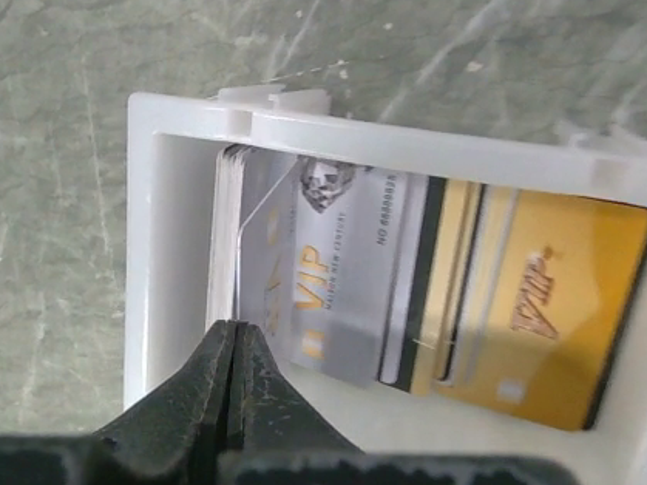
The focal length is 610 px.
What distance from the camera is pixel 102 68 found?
0.254 m

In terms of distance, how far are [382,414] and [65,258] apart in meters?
0.168

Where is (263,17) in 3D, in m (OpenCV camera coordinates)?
(-0.023, -0.085, 0.231)

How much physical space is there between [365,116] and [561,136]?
2.67 inches

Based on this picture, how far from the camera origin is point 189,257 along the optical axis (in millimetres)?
192

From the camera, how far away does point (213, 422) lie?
0.273 ft

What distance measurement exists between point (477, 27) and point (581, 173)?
0.298ft

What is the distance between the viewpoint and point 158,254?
7.08 inches

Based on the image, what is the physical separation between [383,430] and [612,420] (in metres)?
0.078

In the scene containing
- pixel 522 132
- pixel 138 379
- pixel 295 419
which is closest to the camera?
pixel 295 419

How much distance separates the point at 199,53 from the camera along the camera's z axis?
0.791 feet

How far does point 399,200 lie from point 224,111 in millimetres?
77

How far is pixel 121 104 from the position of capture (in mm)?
256

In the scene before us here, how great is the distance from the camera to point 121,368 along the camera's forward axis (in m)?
0.294

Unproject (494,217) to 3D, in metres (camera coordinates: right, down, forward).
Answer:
(0.058, -0.008, 0.213)

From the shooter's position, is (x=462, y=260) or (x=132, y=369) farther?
(x=462, y=260)

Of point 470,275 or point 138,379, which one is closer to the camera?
point 138,379

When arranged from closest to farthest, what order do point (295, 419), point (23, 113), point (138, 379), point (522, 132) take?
point (295, 419)
point (138, 379)
point (522, 132)
point (23, 113)

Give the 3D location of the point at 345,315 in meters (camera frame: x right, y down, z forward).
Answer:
(0.008, 0.028, 0.231)

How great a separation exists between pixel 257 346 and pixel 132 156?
3.21 inches

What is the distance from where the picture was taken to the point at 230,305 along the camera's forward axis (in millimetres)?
203

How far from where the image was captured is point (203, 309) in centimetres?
20.6
